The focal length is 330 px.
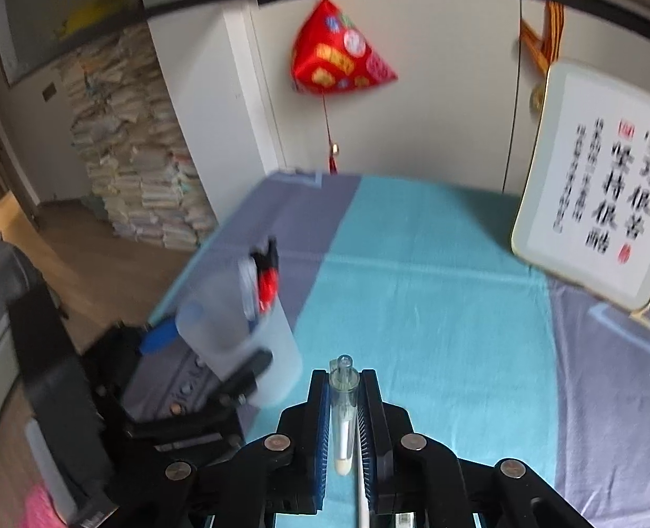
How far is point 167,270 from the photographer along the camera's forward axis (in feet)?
4.06

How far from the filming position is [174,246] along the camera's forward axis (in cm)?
134.4

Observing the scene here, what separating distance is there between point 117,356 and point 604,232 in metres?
0.46

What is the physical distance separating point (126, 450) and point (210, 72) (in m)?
0.72

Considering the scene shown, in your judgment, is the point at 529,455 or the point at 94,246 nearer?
the point at 529,455

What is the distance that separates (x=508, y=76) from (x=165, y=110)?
2.917ft

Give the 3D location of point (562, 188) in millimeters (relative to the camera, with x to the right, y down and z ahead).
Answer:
(249, -87, 271)

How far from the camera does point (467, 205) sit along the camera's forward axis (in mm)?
408

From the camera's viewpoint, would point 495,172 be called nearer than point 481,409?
No

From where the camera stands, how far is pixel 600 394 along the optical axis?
7.69 inches

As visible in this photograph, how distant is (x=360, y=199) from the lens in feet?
1.47

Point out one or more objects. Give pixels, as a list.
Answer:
- clear pen (344,410)

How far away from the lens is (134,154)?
103.9 centimetres

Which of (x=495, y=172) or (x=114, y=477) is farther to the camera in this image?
(x=495, y=172)

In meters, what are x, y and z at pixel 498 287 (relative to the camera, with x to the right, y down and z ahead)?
(0.179, 0.021, 0.303)

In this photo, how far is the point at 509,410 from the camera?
8.38 inches

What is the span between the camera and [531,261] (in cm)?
31.3

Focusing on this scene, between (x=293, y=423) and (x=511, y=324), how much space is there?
10.27 inches
